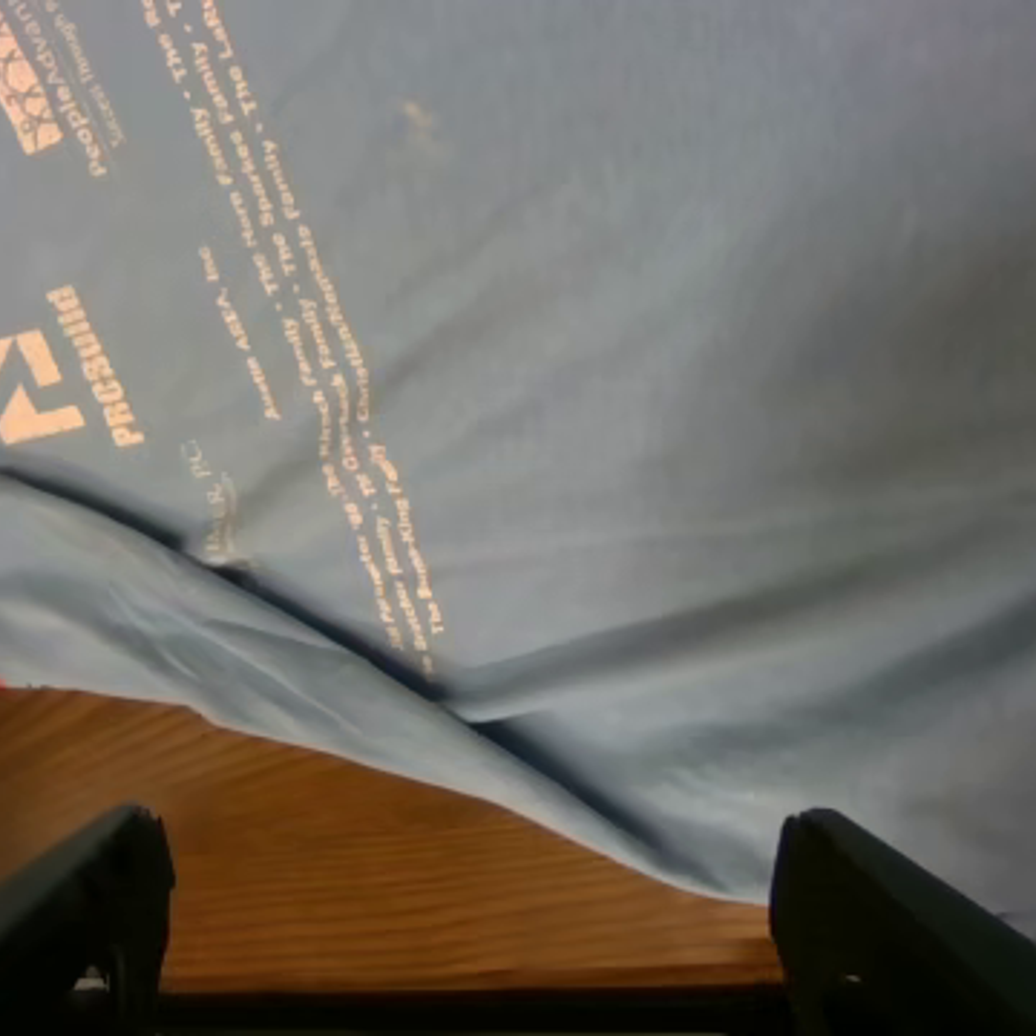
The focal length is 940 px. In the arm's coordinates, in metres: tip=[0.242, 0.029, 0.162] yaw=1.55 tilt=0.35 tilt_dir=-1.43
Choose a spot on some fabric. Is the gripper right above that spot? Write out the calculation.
Fabric: pixel (666, 412)
Going straight down, the gripper lands at: (703, 356)
Gap right in the image ≈ -0.008 m
Gap up in the image ≈ -0.016 m
Image right, in the arm's axes = (cos(yaw), sin(yaw)) = (cos(1.55), sin(1.55)) = (0.021, 1.000)
Image up, in the arm's axes = (-sin(yaw), cos(yaw)) = (-1.000, 0.021)
Move = gap right · image right + gap up · image up = -0.008 · (0.021, 1.000) + (-0.016) · (-1.000, 0.021) = (0.016, -0.008) m
New position = tip + move = (0.242, 0.029) + (0.016, -0.008) = (0.258, 0.021) m
Distance to move = √(0.016² + (-0.008)²) = 0.018 m
Lined up (within 0.02 m)? 0.018 < 0.02, so yes
